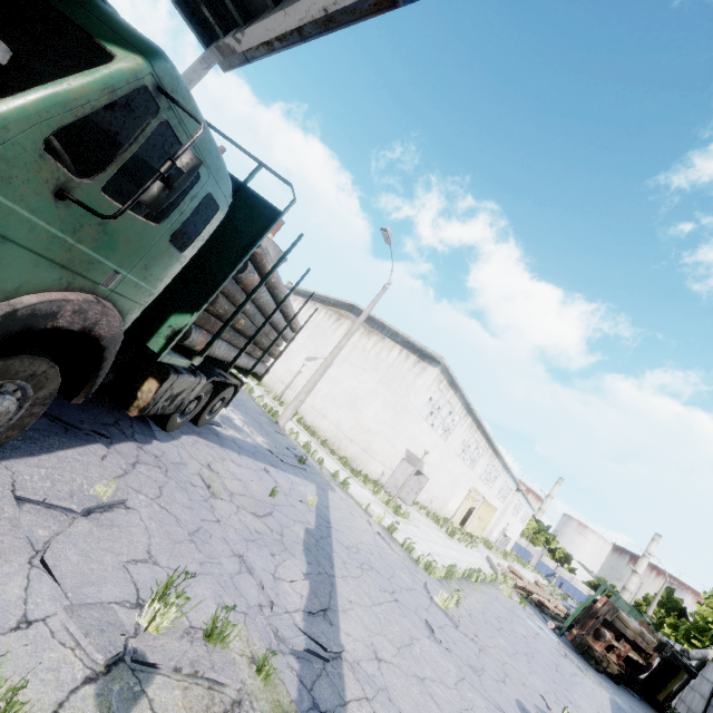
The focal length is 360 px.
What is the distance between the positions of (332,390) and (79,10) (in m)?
21.7

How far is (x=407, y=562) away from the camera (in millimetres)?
10727

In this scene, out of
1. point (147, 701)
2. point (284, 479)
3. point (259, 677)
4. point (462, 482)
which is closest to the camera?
point (147, 701)

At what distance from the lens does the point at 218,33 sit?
8625 millimetres

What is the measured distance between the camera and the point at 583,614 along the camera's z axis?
17266 millimetres

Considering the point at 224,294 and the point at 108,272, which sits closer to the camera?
the point at 108,272

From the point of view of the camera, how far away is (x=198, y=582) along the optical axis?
3.96 m

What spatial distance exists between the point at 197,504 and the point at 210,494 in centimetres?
57

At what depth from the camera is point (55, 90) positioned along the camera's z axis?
1945 mm

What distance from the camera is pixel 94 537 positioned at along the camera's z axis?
3430mm

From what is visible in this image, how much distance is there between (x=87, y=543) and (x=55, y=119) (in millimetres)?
3445

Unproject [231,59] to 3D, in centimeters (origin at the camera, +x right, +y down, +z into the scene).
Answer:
(-335, -792, 952)

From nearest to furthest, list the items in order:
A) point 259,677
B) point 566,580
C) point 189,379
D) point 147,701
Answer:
point 147,701 → point 259,677 → point 189,379 → point 566,580

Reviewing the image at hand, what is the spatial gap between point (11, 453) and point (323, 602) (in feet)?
14.1

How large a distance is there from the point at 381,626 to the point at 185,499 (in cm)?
386

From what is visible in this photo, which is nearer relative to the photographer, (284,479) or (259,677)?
(259,677)

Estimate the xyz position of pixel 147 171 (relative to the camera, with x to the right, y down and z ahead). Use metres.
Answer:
(-2.70, -2.40, 4.61)

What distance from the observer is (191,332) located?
4.70 meters

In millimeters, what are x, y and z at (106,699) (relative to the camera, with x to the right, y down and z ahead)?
(-1676, 2295, 2389)

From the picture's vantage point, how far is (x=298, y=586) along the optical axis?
17.1ft

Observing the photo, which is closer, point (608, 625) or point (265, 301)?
point (265, 301)

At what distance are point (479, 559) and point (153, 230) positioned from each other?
89.1ft

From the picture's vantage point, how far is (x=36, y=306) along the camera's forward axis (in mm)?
2598
